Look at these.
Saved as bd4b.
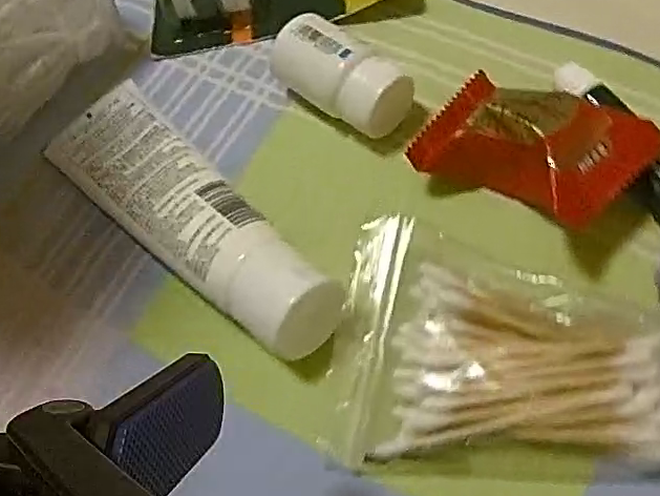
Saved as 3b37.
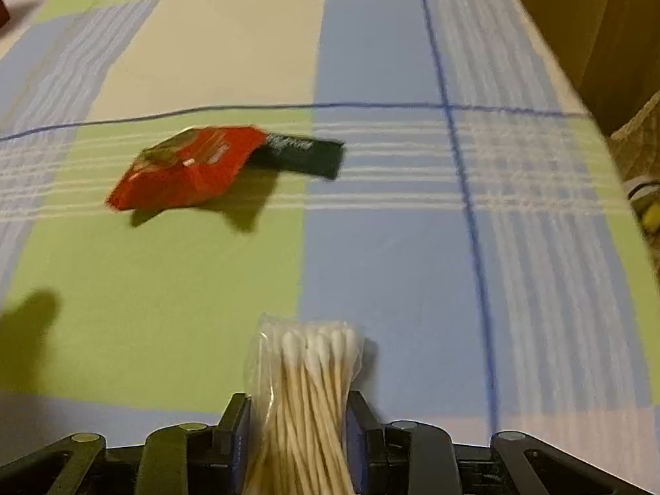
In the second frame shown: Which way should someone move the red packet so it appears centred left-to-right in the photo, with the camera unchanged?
right

